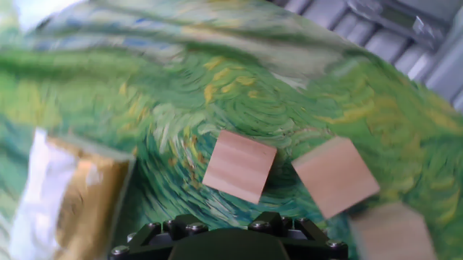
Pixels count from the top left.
Prompt: Does the light tan block seen at (241, 158) fit in 39 mm of space side to side? Write 1 for yes and 0 for no.
Response: 0

Prompt: Let me know the depth of the light tan block seen at (241, 158).
Response: About 328 mm.

